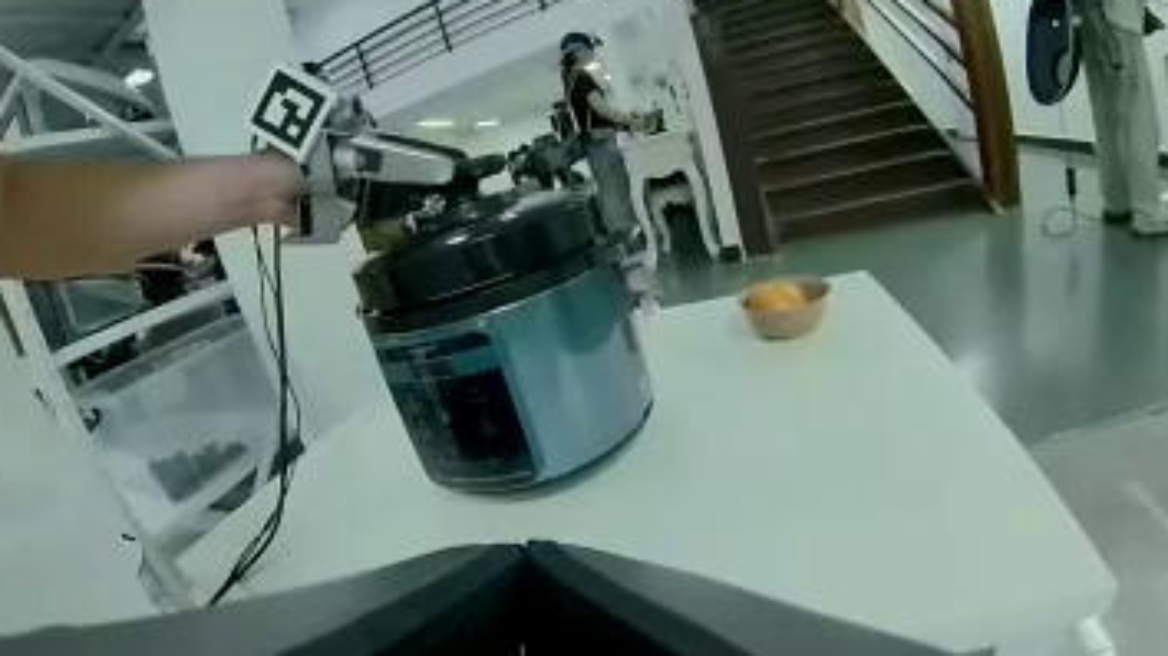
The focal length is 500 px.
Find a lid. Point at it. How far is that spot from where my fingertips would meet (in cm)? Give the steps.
Where the fingertips would meet: at (504, 540), depth: about 10.7 cm
Lid: at (499, 238), depth: about 36.8 cm
Ahead = object depth - fingertip depth = 36.8 - 10.7 = 26.1 cm
Right of the fingertips: about -1.9 cm
Down from the fingertips: about -10.3 cm
Straight-line distance = sqrt(ahead^2 + right^2 + down^2) = sqrt(26.1^2 + (-1.9)^2 + (-10.3)^2) = 28.1 cm
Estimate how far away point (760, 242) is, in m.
2.48
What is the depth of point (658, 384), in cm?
57.1
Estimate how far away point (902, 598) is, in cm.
22.3
